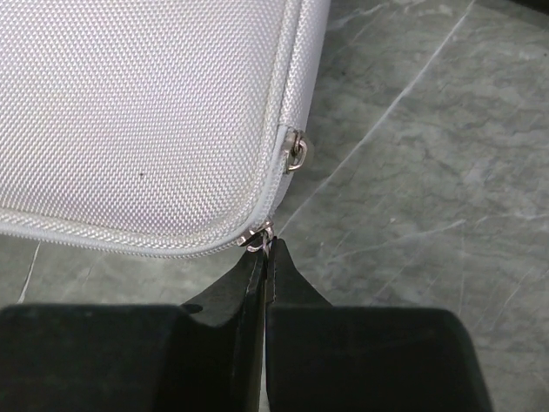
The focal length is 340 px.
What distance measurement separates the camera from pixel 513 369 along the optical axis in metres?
0.223

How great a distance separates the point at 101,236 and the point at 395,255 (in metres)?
0.170

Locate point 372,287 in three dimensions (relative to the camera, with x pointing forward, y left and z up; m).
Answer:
(0.221, -0.064, -0.052)

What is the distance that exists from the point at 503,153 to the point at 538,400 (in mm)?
166

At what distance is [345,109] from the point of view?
214 millimetres

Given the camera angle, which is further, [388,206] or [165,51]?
[388,206]

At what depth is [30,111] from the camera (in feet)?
0.492

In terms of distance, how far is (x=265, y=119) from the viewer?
0.457 ft

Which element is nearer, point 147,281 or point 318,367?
point 318,367

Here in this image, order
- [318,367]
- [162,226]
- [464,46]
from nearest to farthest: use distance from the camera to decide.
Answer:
[318,367], [162,226], [464,46]

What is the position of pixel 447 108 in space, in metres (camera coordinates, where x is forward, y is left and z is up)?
(0.214, -0.111, 0.062)

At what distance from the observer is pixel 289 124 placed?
135 millimetres

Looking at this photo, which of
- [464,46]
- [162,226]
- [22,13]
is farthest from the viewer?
[464,46]

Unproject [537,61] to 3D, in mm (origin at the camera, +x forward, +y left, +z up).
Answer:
(212, -168, 92)

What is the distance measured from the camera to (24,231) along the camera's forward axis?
0.465 feet

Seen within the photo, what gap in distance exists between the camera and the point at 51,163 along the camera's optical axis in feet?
0.473

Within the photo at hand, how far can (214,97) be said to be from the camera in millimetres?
144

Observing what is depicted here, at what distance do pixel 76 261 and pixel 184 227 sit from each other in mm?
127

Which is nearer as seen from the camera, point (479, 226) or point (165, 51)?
point (165, 51)

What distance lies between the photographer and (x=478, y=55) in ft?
0.695

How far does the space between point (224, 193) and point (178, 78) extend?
5.5 cm

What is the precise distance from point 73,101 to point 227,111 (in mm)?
68

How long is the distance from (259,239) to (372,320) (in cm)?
10.4
